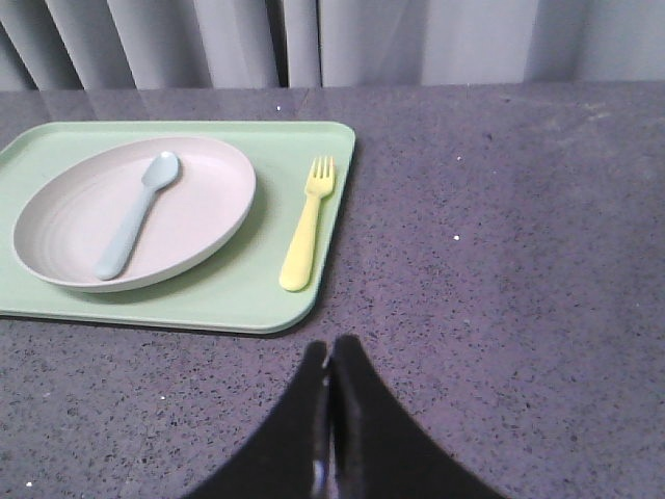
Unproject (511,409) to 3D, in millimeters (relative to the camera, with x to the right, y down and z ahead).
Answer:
(102, 96, 288)

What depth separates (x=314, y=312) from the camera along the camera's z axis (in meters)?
0.355

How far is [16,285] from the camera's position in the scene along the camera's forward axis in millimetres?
406

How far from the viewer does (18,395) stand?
1.085ft

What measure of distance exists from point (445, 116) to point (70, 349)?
0.406 metres

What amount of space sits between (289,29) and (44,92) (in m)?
0.356

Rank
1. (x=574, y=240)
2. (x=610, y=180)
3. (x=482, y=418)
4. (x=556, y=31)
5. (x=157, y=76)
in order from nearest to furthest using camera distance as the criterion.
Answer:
(x=482, y=418) → (x=574, y=240) → (x=610, y=180) → (x=556, y=31) → (x=157, y=76)

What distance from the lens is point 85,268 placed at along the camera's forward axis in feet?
1.312

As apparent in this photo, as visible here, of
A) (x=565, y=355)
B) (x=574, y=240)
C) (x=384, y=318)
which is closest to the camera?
(x=565, y=355)

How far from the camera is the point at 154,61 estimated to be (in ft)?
2.132

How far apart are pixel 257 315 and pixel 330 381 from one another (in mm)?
268

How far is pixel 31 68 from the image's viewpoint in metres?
0.690

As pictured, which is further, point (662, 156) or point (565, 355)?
point (662, 156)

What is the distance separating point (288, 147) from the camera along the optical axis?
1.705 feet

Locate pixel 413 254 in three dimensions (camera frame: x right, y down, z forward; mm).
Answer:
(63, 13, 388)

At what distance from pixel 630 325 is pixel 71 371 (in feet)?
1.179

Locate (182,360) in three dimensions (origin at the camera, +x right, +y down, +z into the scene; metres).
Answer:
(-0.097, 0.080, 0.337)

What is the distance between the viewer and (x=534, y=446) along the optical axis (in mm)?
271

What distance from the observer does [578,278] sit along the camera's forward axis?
13.95 inches

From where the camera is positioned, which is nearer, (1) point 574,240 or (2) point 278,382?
(2) point 278,382

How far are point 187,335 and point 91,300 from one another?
3.40 inches

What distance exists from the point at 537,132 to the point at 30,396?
471 millimetres

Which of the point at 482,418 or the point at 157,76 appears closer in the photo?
the point at 482,418
